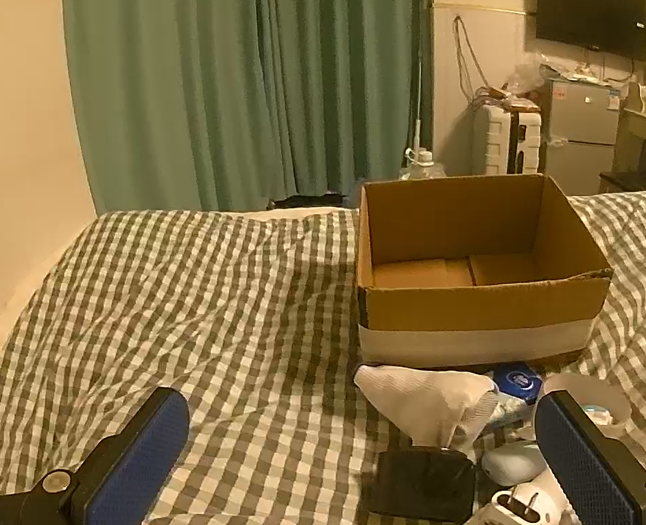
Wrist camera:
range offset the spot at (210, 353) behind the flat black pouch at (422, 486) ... 0.143 metres.
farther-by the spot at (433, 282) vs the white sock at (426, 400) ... 0.194 metres.
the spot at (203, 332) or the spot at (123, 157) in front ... The spot at (203, 332).
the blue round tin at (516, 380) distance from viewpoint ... 0.332 metres.
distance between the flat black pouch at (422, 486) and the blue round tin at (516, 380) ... 0.141 metres.
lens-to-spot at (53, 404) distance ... 0.338 metres.
